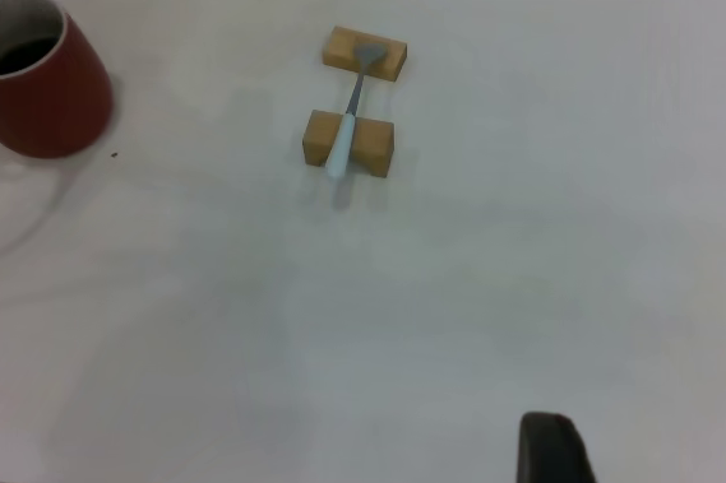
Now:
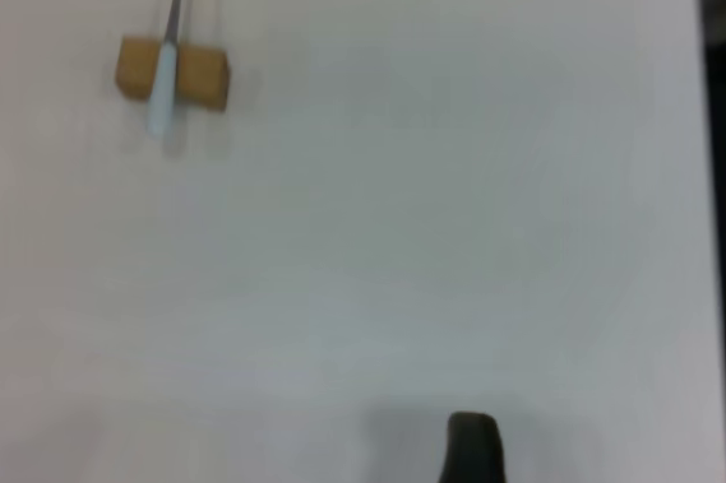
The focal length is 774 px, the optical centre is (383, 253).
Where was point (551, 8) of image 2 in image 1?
[685, 113]
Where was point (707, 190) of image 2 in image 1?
out of view
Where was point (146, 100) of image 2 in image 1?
[324, 161]
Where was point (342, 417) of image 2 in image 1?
[480, 445]
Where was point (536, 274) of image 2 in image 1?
[677, 333]
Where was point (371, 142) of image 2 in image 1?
[517, 208]
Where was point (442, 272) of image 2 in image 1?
[582, 322]
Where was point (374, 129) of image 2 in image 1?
[519, 198]
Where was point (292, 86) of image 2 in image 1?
[448, 161]
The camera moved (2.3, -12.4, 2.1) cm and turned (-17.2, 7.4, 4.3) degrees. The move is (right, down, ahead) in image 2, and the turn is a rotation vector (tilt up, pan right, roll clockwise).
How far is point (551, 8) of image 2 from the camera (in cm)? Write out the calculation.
Match in image 1: (685, 113)
Lens distortion: small
Without the rotation = (685, 113) rotated by (17.2, -7.4, -4.3) degrees = (579, -158)
Parallax in y = -158 - 8 = -166 px
Pixels from centre = -158 - 253 = -411 px
Depth = (focal length · move down - pixels from centre · move ahead) / parallax = (774 · (-12.4) - (-411) · 2.1) / (-166) = (-9597.6 - (-863.1)) / (-166) = -8734.5 / (-166) = 52.6 cm
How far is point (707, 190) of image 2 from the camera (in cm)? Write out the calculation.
Match in image 1: out of view, so can't triangulate
Depth by eye ≈ 50.2 cm
